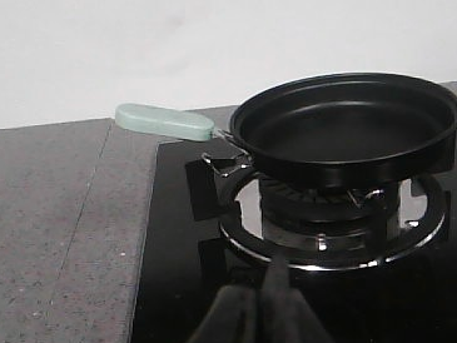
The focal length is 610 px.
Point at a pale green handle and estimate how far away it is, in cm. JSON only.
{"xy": [135, 118], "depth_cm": 38.9}
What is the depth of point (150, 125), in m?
0.39
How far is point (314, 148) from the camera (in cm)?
48.0
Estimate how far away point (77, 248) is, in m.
0.48
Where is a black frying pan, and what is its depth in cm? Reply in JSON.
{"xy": [349, 130], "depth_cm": 49.8}
